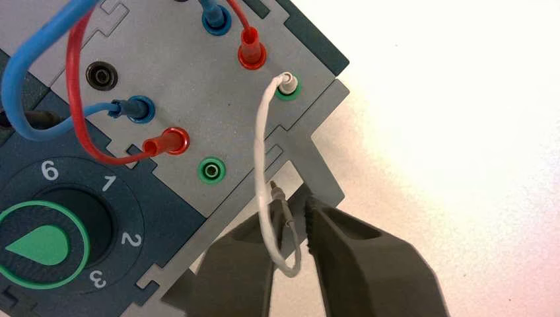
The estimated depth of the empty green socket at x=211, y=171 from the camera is 0.145 meters.
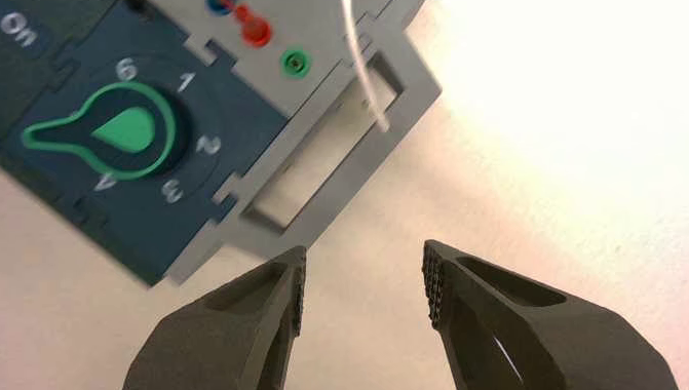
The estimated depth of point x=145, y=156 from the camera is 0.189 meters.
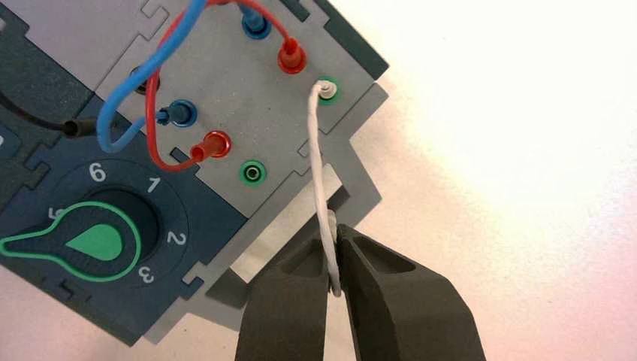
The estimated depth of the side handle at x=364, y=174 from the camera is 0.173 meters.
